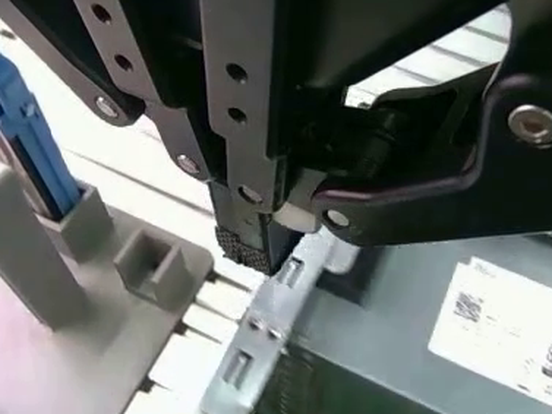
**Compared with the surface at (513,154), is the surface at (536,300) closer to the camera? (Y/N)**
N

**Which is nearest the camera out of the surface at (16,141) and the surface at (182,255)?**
the surface at (16,141)

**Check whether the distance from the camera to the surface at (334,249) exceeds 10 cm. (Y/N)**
Y

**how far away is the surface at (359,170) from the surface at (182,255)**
25.8 cm

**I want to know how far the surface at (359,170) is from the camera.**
10.8 cm

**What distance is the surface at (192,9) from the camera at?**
8.8 cm

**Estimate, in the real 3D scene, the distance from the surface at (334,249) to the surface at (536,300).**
7.8 cm

